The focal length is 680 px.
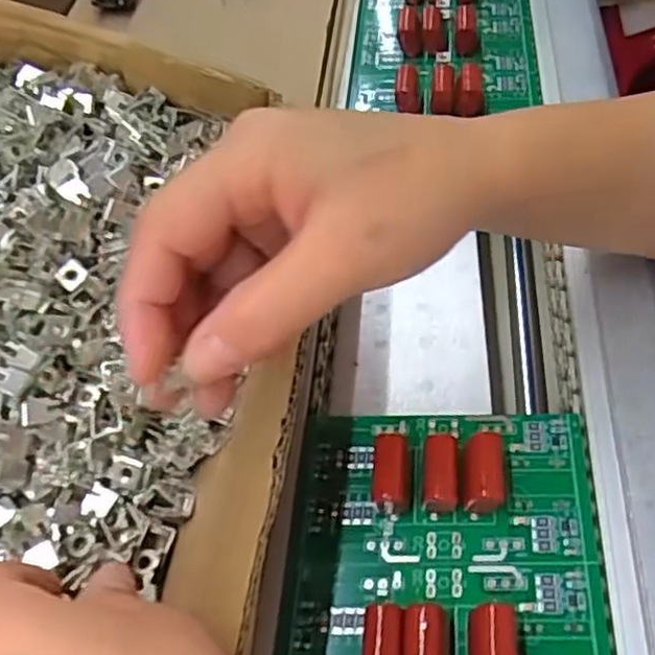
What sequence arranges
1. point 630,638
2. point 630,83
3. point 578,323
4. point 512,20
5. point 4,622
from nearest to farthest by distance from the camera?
point 4,622, point 630,638, point 578,323, point 512,20, point 630,83

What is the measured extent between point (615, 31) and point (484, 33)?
0.611 m

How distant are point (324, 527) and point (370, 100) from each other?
26.6cm

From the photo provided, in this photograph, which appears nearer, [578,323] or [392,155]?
[392,155]

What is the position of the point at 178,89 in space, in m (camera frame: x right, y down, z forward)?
(-0.073, -0.119, 0.341)

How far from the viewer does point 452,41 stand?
423 mm

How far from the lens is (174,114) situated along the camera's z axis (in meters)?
0.345

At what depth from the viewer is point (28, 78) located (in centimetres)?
34.9

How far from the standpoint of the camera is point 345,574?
287 millimetres

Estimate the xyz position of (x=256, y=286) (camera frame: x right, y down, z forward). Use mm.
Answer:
(-19, -13, 200)

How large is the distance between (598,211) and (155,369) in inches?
6.84

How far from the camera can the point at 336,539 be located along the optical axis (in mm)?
295

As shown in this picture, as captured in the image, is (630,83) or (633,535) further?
(630,83)

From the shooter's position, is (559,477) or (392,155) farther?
(559,477)

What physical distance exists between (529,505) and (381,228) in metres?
0.152

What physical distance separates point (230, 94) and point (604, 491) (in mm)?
250

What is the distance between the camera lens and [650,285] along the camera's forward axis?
31.7 cm

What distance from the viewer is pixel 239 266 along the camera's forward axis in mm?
239

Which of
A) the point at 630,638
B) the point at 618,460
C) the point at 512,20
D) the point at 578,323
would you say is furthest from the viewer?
the point at 512,20

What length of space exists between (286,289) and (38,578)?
136 mm

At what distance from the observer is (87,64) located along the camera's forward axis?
0.350 metres

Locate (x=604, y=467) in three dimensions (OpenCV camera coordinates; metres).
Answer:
(0.117, 0.059, 0.282)

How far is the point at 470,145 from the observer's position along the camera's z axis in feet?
0.680
